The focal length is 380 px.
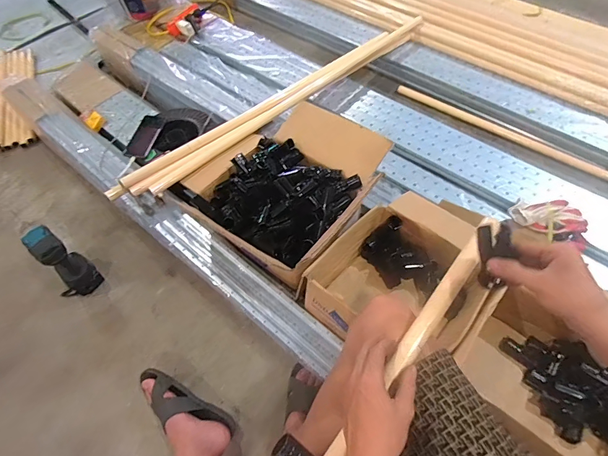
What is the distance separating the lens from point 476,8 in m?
1.522

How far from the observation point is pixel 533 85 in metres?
1.290

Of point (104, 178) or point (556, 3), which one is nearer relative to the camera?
point (104, 178)

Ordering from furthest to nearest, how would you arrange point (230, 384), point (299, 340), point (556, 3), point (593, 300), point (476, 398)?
point (556, 3), point (230, 384), point (299, 340), point (476, 398), point (593, 300)

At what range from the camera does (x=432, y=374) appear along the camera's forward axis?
48.1 centimetres

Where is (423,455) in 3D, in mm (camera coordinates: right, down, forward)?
(141, 269, 445)

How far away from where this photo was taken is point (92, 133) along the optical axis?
4.054ft

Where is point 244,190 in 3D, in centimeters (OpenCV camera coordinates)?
(-15.4, -9.6, 96.8)

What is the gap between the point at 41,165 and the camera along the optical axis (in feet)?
4.345

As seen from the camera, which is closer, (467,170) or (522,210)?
(522,210)

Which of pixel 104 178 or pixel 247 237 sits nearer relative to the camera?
pixel 247 237

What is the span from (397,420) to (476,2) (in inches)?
68.20

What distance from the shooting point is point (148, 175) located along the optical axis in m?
0.983

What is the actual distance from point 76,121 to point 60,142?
0.104 m

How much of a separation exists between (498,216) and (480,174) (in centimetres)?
14.7

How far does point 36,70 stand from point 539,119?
79.20 inches

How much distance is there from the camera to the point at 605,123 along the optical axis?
3.910 feet

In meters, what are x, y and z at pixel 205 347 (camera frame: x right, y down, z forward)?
(-0.252, 0.304, 0.958)

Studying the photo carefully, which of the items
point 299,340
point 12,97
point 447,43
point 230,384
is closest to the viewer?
point 299,340

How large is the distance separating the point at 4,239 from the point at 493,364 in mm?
1384

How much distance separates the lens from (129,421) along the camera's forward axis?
2.946 feet

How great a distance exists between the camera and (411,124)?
123.4 cm

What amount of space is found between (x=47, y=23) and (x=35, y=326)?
1591 mm
